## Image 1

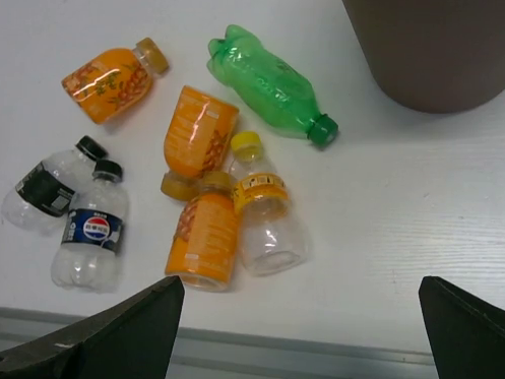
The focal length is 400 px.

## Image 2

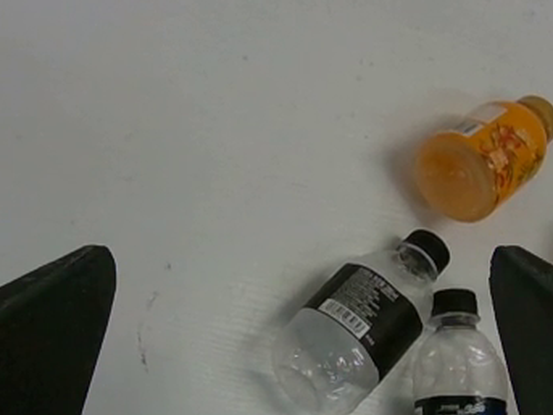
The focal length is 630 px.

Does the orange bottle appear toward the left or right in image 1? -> left
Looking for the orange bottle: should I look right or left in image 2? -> right
